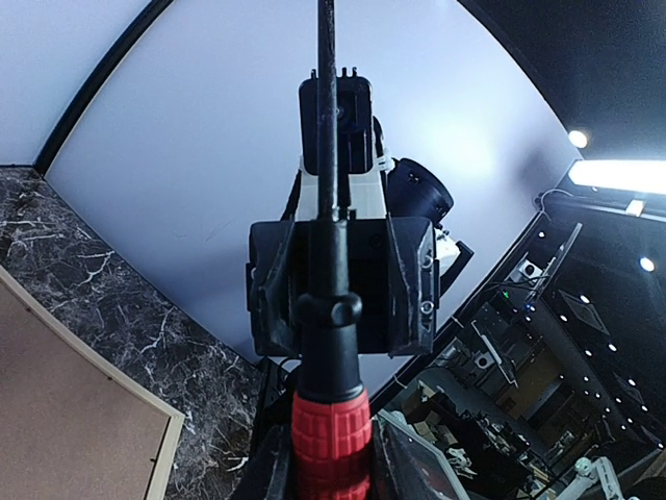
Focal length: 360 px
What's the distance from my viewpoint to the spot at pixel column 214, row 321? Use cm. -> 76.9 cm
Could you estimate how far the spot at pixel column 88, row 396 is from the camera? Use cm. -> 32.7 cm
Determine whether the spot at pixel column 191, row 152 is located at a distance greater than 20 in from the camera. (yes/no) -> yes
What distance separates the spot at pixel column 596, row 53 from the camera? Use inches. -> 61.0 in
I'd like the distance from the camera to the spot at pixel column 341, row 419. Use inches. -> 2.8 in
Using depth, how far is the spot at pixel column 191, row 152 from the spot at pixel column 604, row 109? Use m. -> 2.611 m
